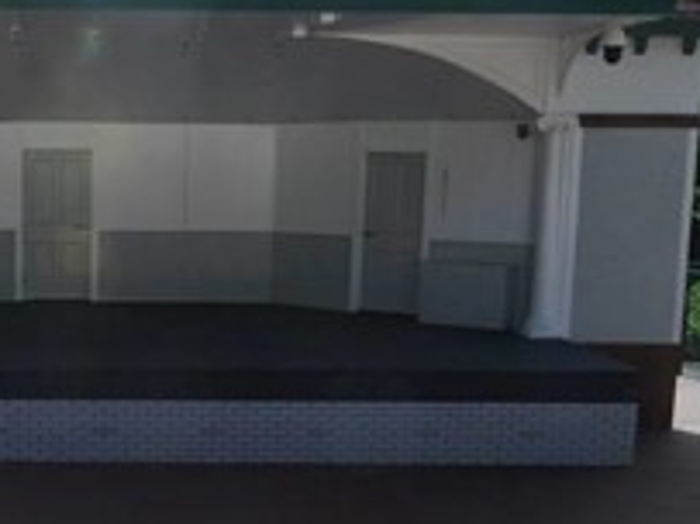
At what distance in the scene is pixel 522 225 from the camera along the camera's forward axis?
13501 millimetres

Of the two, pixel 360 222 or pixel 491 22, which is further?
pixel 360 222

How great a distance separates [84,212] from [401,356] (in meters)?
4.70

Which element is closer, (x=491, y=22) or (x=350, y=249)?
(x=491, y=22)

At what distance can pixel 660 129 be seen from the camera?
41.4 feet

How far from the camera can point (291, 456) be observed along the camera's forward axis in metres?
10.8

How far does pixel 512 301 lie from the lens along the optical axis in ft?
44.7

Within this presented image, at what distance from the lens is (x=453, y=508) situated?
10009mm

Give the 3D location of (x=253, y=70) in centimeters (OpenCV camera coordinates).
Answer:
(-108, -205, 1244)

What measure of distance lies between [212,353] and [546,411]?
3077mm

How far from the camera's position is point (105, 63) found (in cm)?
1216

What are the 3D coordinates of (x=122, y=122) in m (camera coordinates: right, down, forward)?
(-2.81, -1.71, 13.97)

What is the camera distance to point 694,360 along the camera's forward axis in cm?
1999

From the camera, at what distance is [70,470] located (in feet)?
33.1

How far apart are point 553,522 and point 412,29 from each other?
4508 millimetres

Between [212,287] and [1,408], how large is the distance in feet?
16.3

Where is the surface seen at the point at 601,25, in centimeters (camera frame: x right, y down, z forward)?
(224, -228, 1184)

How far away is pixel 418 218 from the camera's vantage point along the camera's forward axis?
14.3 meters

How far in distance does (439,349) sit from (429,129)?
2.87 meters

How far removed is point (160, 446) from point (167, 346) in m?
1.63
